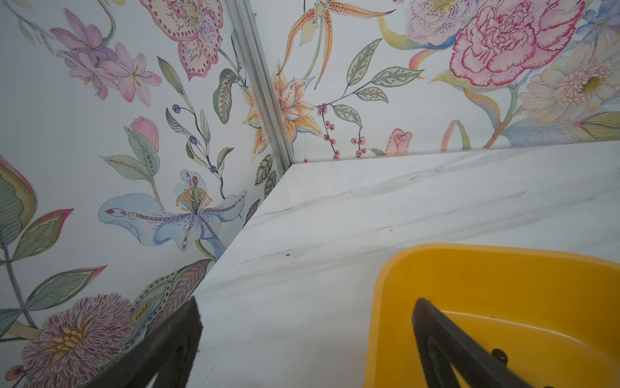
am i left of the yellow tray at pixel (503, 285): yes
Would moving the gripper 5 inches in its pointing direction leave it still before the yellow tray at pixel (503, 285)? no
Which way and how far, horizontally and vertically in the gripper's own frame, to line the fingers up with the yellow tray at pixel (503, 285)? right 5.8 inches, down 1.7 inches
